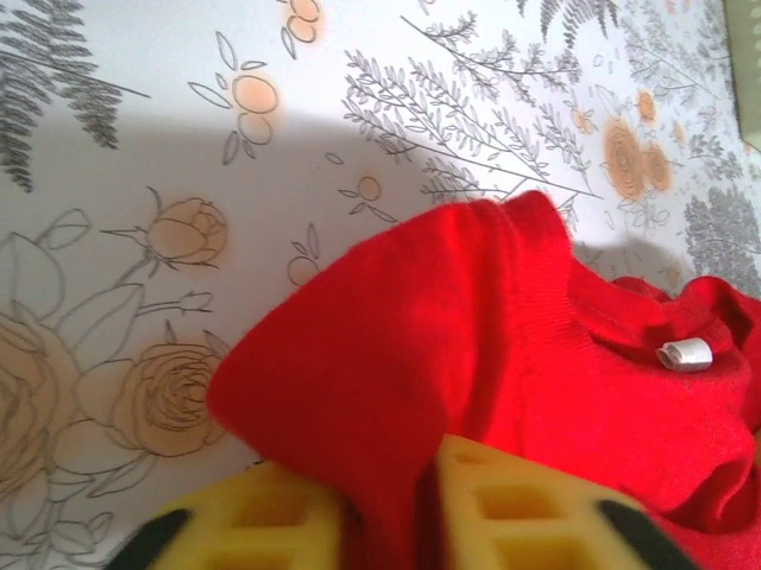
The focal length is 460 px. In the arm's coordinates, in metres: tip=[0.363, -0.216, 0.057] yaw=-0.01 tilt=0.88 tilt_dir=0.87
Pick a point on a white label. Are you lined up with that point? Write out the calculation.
White label: at (687, 353)
Where the gripper would land if it went straight down: (302, 436)
Gap right in the picture ≈ 0.113 m
Gap up in the picture ≈ 0.021 m
Picture right, in the arm's axes = (cos(yaw), sin(yaw)) = (cos(-0.01), sin(-0.01)) = (1.000, -0.010)
Picture up, in the arm's axes = (-sin(yaw), cos(yaw)) = (0.010, 1.000)
Move = gap right × picture right + gap up × picture up = 0.113 × (1.000, -0.010) + 0.021 × (0.010, 1.000) = (0.113, 0.020) m
Target = tip + move = (0.363, -0.216) + (0.113, 0.020) = (0.476, -0.196) m
Length of the move = √(0.113² + 0.020²) = 0.115 m
Lined up (within 0.02 m)? 0.115 ≥ 0.02, so no
